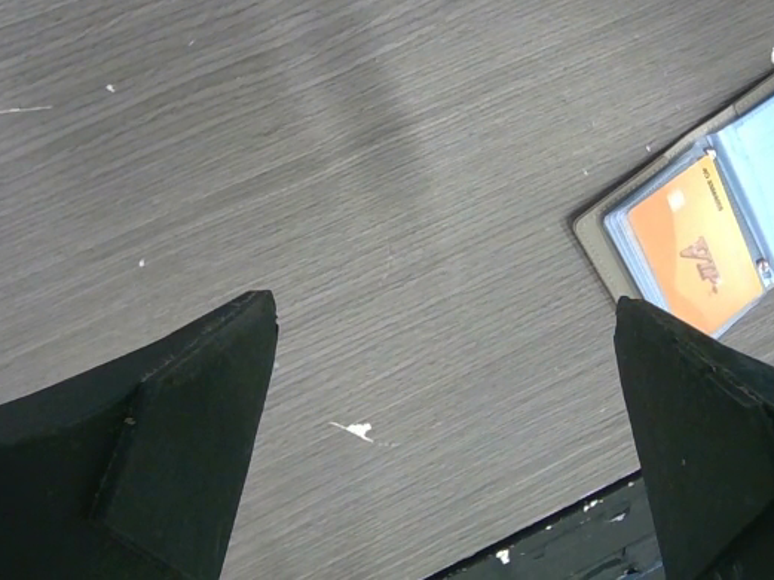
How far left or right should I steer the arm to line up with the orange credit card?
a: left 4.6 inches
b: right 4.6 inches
b
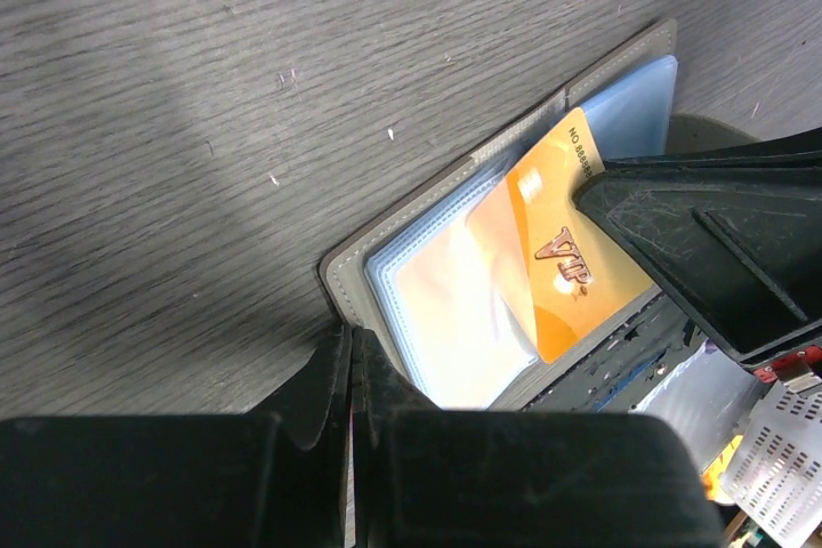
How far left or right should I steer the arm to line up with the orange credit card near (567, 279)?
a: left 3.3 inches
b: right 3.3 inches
b
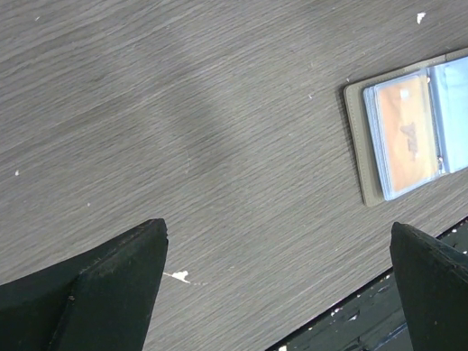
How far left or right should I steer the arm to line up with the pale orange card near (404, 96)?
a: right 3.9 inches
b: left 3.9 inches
a
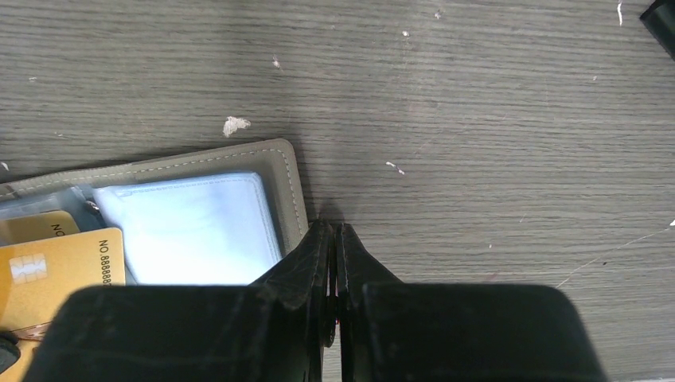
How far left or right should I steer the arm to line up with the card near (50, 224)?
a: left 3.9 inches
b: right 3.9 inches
a
